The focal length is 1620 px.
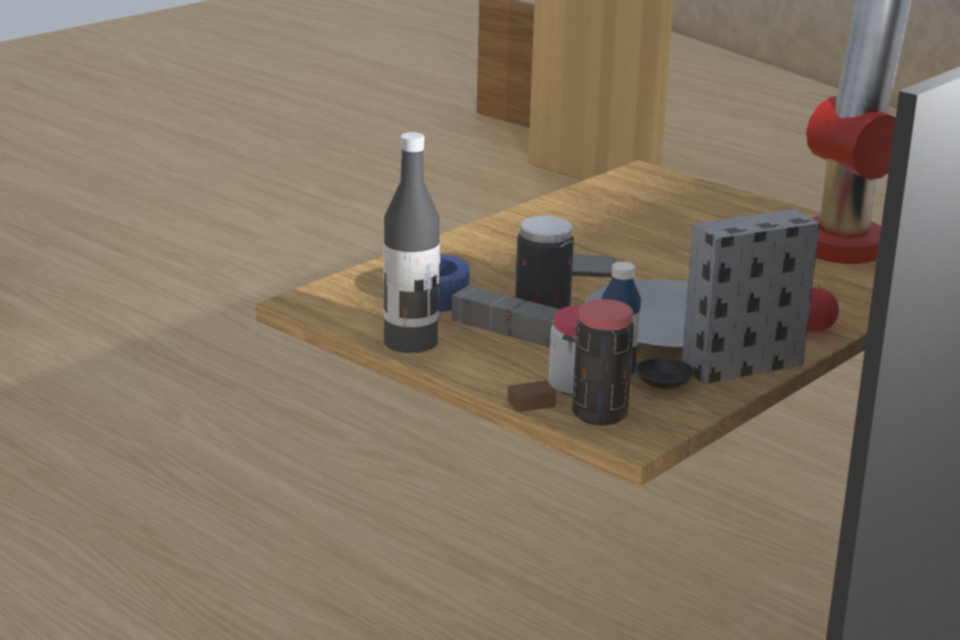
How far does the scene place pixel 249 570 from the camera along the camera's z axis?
3.091m

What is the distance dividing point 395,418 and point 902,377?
204.3cm

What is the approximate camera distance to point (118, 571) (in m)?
3.077

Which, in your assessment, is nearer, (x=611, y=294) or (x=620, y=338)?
(x=620, y=338)

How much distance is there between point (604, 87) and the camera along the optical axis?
16.491 feet

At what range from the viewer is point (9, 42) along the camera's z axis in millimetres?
6578

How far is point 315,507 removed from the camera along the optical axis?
3.309 m

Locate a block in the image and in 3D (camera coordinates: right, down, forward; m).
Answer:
(531,396), at (0.066, 0.098, 2.086)

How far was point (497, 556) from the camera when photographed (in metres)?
3.157

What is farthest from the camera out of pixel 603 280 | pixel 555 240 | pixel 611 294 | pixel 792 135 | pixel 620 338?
pixel 792 135

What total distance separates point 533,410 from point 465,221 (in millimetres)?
2772

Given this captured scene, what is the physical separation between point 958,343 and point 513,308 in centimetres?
67.4

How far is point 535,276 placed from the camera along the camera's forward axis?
2.341 meters

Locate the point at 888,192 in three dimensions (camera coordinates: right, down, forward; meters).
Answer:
(0.408, -0.127, 1.621)

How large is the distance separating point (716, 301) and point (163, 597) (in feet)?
4.462

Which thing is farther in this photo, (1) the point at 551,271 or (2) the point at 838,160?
(2) the point at 838,160

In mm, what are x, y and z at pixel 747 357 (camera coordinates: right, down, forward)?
(361, 51, 2189)

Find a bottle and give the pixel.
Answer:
(411,257)

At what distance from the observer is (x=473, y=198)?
502.0 cm
